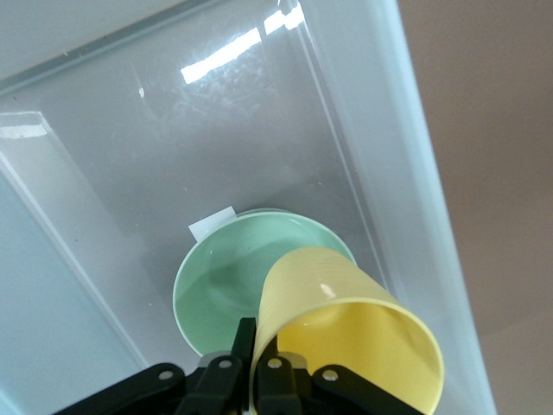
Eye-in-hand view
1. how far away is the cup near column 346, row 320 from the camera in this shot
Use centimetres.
20.0
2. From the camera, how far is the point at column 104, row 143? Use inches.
8.6
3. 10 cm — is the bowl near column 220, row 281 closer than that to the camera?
No
